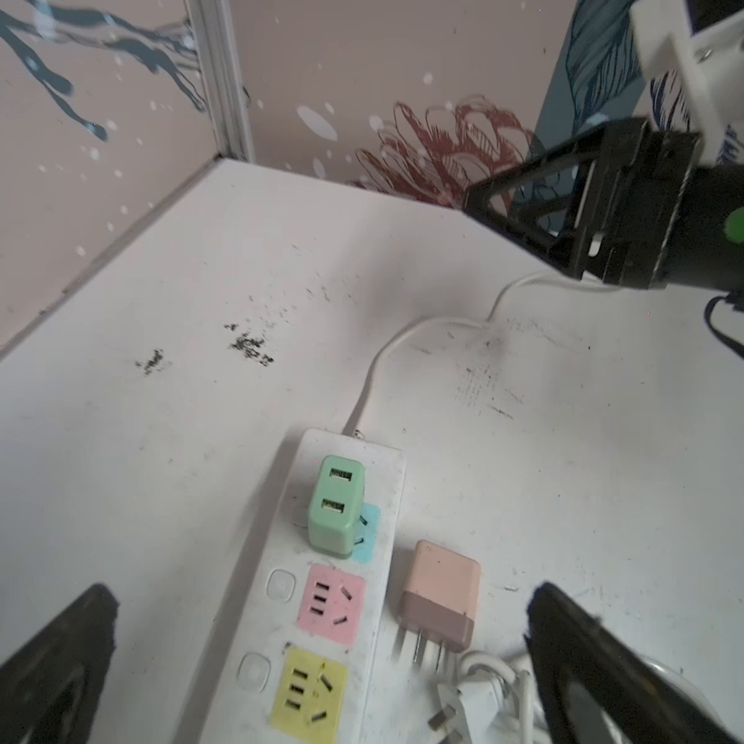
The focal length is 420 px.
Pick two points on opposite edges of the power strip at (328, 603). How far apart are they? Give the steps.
True size ~ 7.6 cm
Edges: (252, 583), (380, 618)
Apparent size = sqrt((380 - 252)**2 + (618 - 583)**2) = 133 px
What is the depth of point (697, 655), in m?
0.244
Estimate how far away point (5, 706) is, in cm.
6.3
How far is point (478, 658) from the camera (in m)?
0.234
